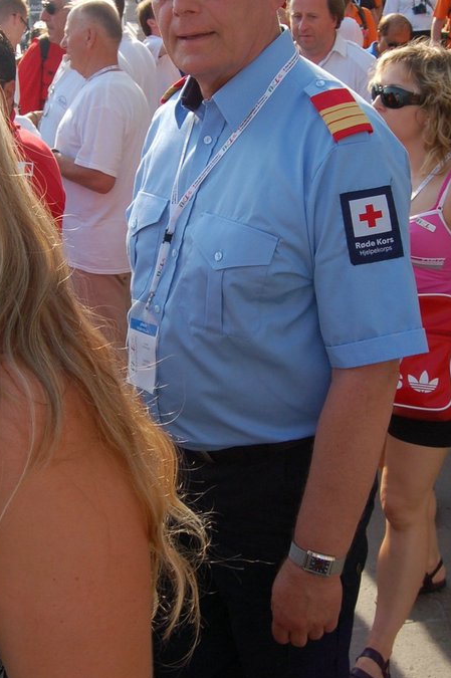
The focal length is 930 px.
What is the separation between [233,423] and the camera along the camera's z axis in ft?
6.21

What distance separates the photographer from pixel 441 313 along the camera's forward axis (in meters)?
2.76

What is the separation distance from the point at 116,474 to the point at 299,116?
999 millimetres

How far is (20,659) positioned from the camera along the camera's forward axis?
104 cm

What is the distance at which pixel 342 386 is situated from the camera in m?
1.80

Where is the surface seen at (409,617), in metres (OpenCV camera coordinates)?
(0.62, 0.94, 3.27)

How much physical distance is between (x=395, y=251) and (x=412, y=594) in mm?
1462

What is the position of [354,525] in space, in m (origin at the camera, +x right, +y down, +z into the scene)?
(0.24, 0.35, 1.82)

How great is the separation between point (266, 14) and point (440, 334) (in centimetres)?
117

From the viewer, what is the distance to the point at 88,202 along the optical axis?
14.0ft

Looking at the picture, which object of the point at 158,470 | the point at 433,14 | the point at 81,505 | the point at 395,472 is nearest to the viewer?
the point at 81,505

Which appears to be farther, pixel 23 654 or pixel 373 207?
pixel 373 207

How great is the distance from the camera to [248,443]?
1.91m

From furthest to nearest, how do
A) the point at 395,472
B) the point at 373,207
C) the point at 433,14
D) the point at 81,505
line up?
the point at 433,14
the point at 395,472
the point at 373,207
the point at 81,505

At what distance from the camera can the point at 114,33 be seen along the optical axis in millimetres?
4296

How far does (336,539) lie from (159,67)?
594 centimetres

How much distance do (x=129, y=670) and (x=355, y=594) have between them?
108 centimetres

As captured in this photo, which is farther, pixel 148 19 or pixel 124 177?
pixel 148 19

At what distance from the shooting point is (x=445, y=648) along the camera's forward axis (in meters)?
3.10

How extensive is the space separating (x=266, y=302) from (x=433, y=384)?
1.05 meters

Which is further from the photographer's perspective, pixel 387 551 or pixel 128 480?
pixel 387 551

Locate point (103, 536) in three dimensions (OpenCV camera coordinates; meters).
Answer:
(-0.13, 0.21, 1.03)

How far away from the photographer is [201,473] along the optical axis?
1.96 meters
